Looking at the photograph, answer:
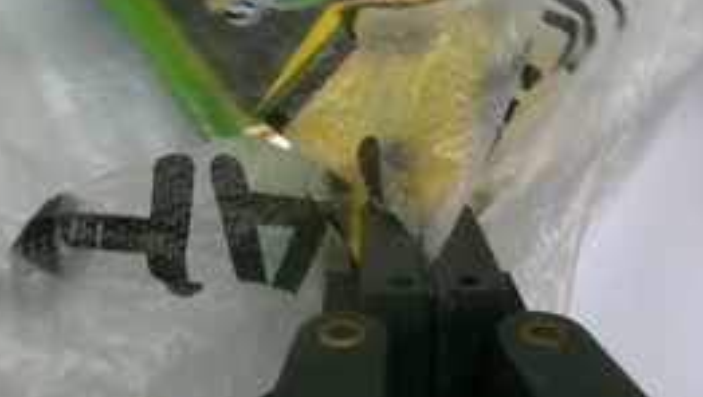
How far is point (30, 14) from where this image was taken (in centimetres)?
14.3

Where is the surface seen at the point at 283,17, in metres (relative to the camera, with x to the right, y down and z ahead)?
(-0.016, -0.042, 0.137)

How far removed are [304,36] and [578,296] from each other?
10.1cm

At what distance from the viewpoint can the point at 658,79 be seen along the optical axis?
0.197 meters

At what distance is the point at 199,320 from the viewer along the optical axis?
10.4 centimetres

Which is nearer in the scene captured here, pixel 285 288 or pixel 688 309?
pixel 285 288

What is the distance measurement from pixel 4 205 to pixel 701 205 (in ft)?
0.625

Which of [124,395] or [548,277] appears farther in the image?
[548,277]

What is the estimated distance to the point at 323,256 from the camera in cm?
10.2

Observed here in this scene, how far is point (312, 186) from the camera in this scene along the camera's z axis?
0.343 feet

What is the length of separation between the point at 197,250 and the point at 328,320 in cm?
3.6

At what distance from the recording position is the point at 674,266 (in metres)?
0.170

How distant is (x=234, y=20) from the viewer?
0.440 ft

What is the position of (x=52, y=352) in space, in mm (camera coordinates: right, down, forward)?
(-53, 27, 102)

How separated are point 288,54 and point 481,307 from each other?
80 mm

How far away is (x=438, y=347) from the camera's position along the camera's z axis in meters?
0.078

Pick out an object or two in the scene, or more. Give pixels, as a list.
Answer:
- film [417,197]
- yellow packet [403,95]
